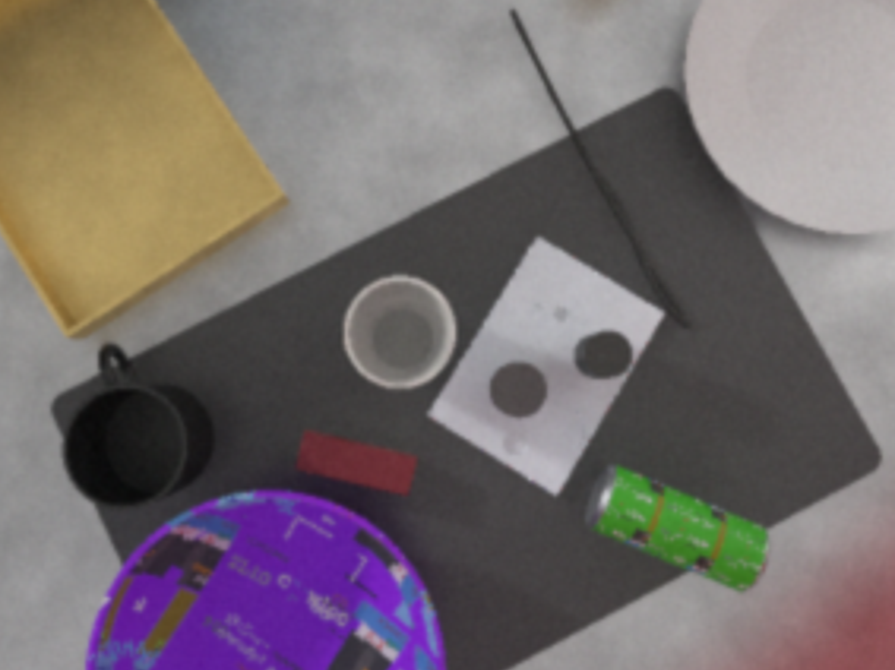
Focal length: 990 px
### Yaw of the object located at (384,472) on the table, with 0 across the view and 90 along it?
13 deg.

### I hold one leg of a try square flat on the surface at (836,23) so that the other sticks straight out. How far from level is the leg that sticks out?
90 deg.

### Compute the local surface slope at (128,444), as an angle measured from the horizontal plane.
0 deg.

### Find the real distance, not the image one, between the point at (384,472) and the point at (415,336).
11.4 cm.

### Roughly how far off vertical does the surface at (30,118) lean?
90 deg.

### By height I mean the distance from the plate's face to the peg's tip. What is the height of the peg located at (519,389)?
2.3 cm.

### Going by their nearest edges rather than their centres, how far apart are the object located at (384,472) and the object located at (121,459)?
7.2 cm.

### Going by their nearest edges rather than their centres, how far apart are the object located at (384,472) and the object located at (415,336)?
5.8 cm.

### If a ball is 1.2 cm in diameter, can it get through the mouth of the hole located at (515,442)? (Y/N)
Y.

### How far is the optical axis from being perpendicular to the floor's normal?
87 deg.

